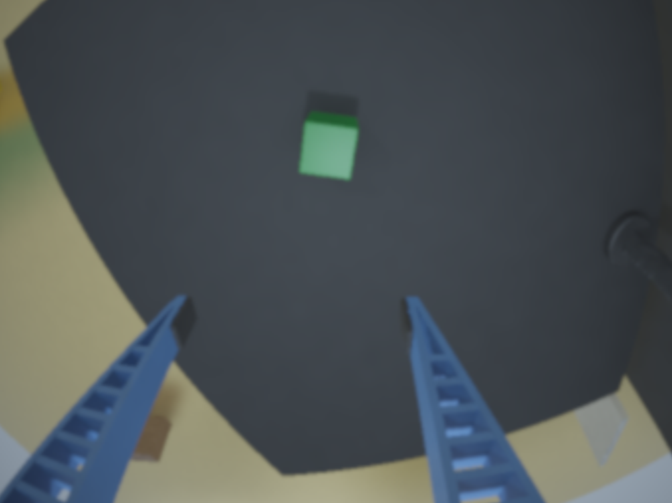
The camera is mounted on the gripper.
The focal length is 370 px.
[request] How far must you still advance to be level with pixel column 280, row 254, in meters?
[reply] 0.310
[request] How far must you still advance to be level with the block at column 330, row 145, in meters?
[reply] 0.242
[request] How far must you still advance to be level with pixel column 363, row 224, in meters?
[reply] 0.310
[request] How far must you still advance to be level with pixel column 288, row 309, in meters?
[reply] 0.313
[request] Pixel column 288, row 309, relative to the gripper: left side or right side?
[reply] left
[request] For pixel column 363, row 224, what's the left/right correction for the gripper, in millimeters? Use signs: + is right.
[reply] +35
